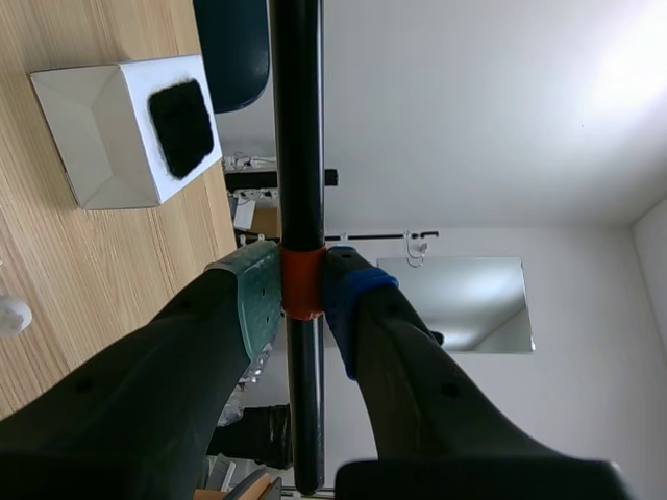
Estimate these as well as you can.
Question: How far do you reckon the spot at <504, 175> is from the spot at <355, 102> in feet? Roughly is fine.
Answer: 3 feet.

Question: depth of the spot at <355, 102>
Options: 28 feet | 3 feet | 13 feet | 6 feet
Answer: 6 feet

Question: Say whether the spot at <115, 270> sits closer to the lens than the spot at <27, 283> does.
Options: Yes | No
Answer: No

